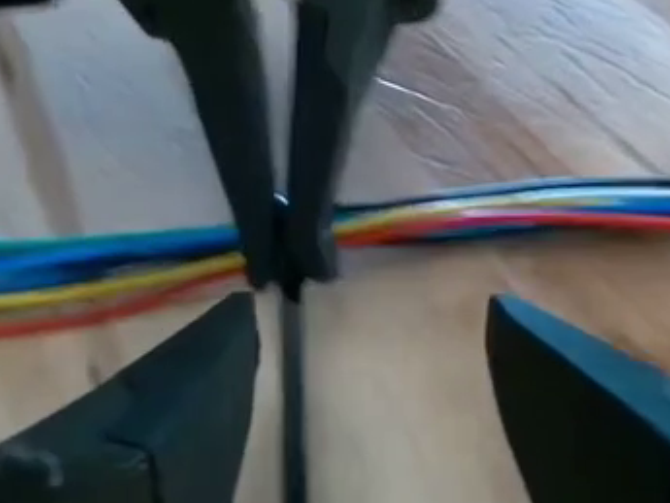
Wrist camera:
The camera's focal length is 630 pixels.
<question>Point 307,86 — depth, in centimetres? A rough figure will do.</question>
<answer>roughly 11 cm</answer>
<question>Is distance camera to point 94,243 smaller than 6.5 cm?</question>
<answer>no</answer>
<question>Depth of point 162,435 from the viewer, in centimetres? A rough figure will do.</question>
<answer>roughly 6 cm</answer>
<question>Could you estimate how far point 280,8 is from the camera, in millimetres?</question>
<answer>roughly 190 mm</answer>
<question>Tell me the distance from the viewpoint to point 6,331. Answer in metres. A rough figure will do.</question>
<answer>roughly 0.14 m</answer>
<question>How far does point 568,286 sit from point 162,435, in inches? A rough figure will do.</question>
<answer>roughly 4 in</answer>
